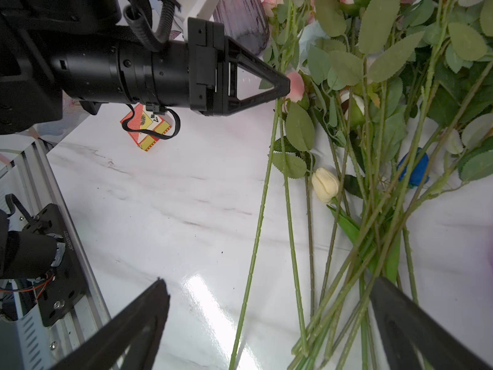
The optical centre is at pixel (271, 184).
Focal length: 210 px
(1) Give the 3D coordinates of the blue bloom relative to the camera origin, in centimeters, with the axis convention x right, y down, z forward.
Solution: 17.7, 0.4, 24.7
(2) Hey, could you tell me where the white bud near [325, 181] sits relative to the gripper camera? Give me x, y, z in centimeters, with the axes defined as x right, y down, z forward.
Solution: 7.3, 0.5, 26.2
